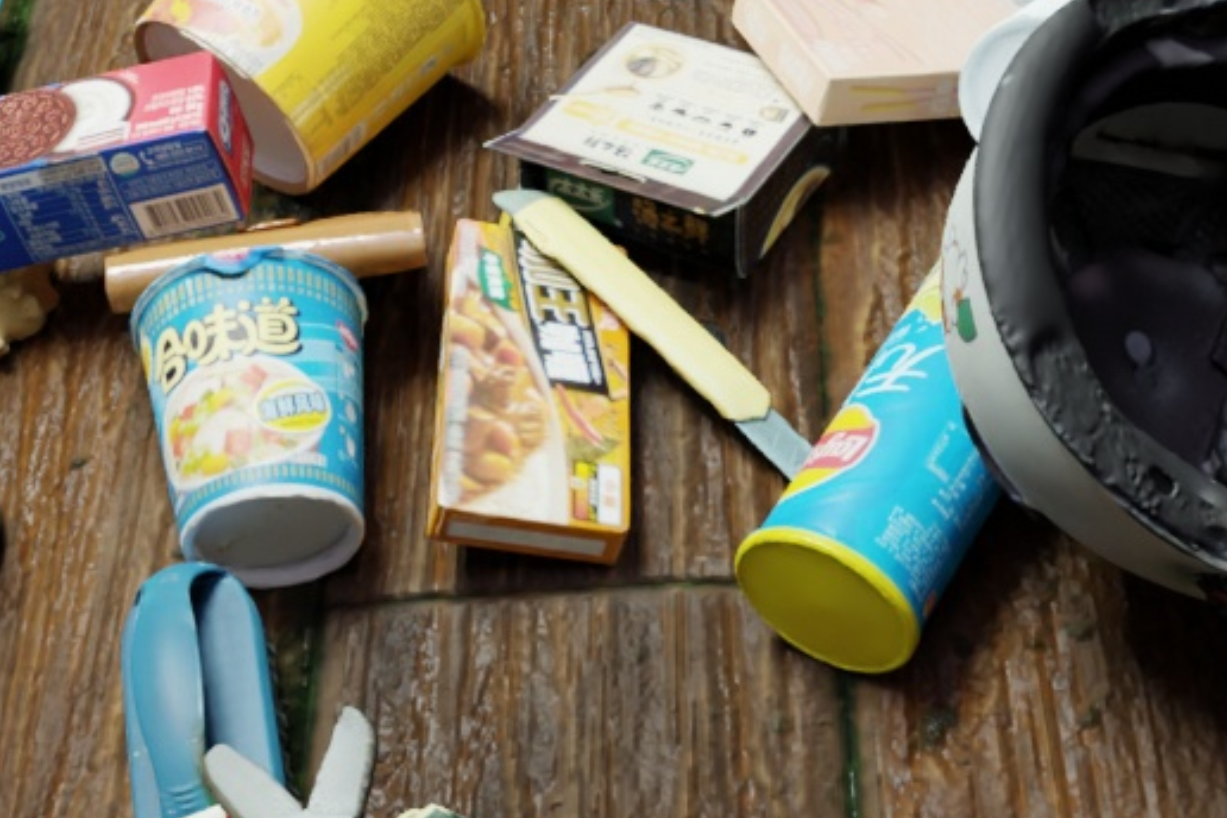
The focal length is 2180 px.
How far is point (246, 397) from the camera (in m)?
0.82
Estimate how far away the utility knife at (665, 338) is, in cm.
88.0
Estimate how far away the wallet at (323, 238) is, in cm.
93.1
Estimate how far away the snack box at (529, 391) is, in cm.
88.0
